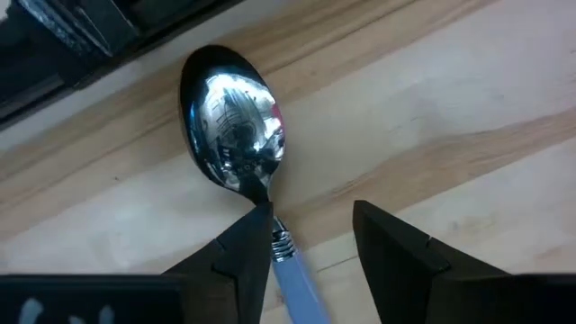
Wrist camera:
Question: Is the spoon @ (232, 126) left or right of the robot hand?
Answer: left

